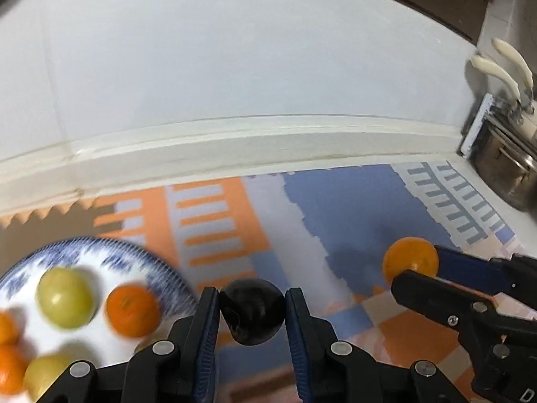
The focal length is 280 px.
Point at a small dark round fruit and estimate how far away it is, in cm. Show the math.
Pixel: (251, 304)
Edges: (226, 321), (282, 295)
Span in the image = sqrt((282 - 226)**2 + (321 - 295)**2) = 62 px
Actual span ~ 2.7 cm
Depth = focal length * actual span / span in the image = 280 * 2.7 / 62 = 12.2 cm
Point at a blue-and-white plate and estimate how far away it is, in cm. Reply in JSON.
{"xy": [108, 263], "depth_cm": 21.8}
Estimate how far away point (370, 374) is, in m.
0.07
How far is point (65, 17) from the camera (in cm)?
16.1
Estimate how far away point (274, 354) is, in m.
0.19
